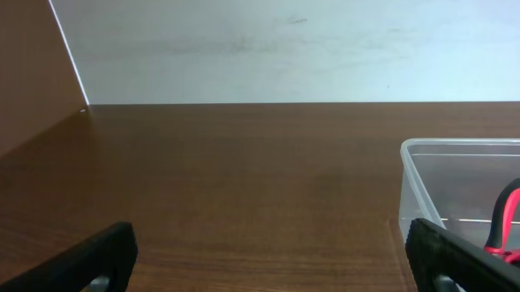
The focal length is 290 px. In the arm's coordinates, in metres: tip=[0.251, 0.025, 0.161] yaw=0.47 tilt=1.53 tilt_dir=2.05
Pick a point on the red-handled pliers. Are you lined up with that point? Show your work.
Red-handled pliers: at (508, 214)
Spot straight below the gripper: below the picture
Offset right in the picture ≈ 0.208 m
Offset up in the picture ≈ 0.127 m
Picture right, in the arm's axes = (cos(yaw), sin(yaw)) = (cos(0.47), sin(0.47)) = (0.892, 0.453)
Picture up, in the arm's axes = (-sin(yaw), cos(yaw)) = (-0.453, 0.892)
Move = offset right × picture right + offset up × picture up = 0.208 × (0.892, 0.453) + 0.127 × (-0.453, 0.892) = (0.128, 0.208) m
Goal = tip + move = (0.251, 0.025) + (0.128, 0.208) = (0.379, 0.233) m
Length of the move = √(0.128² + 0.208²) = 0.244 m
Lined up (within 0.02 m)? 0.244 ≥ 0.02, so no
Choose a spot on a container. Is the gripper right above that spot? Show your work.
Container: at (471, 142)
Spot straight below the gripper: below the picture
Offset right in the picture ≈ 0.188 m
Offset up in the picture ≈ 0.172 m
Picture right, in the arm's axes = (cos(yaw), sin(yaw)) = (cos(0.47), sin(0.47)) = (0.892, 0.453)
Picture up, in the arm's axes = (-sin(yaw), cos(yaw)) = (-0.453, 0.892)
Move = offset right × picture right + offset up × picture up = 0.188 × (0.892, 0.453) + 0.172 × (-0.453, 0.892) = (0.090, 0.239) m
Goal = tip + move = (0.251, 0.025) + (0.090, 0.239) = (0.341, 0.264) m
Length of the move = √(0.090² + 0.239²) = 0.255 m
Lined up (within 0.02 m)? 0.255 ≥ 0.02, so no
